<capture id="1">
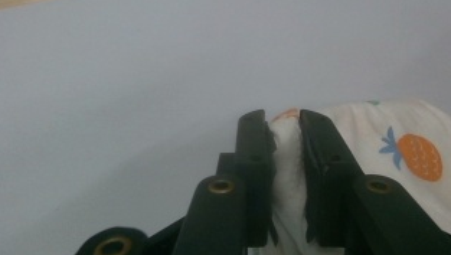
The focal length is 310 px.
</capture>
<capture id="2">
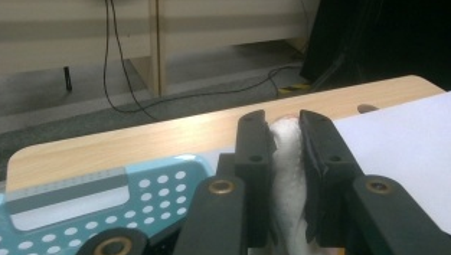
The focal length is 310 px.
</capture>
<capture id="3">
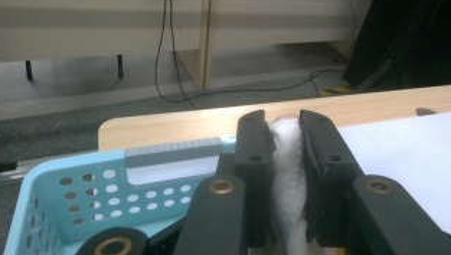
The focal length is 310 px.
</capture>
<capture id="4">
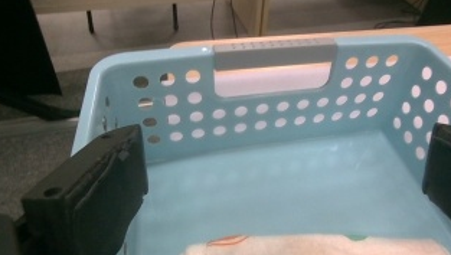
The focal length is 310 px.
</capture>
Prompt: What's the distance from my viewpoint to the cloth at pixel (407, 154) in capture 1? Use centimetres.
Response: 15

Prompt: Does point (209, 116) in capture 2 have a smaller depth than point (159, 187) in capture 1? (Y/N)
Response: N

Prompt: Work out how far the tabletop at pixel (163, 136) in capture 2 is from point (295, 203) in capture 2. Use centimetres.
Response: 38

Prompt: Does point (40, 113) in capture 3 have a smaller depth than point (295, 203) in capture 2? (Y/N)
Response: N

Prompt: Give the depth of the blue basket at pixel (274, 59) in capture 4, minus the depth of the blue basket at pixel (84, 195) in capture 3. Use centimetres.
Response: -7

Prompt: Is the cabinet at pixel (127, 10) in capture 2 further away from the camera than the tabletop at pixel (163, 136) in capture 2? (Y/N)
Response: Y

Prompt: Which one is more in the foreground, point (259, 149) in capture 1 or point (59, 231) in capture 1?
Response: point (259, 149) in capture 1

